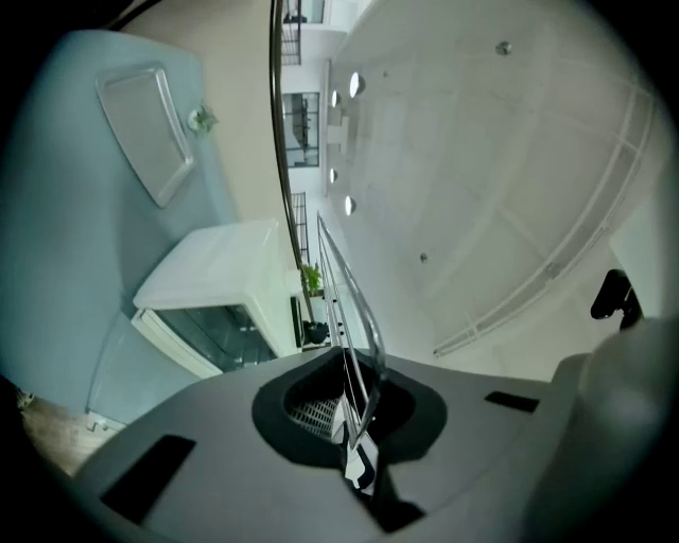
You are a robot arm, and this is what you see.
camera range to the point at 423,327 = 3.40 meters.
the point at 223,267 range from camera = 0.23 meters.
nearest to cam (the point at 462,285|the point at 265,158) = The point at 265,158.
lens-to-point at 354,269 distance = 4.36 meters.
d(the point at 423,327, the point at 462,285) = 1.45 meters.
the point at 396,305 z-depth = 3.68 meters.
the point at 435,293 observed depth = 3.08 meters.
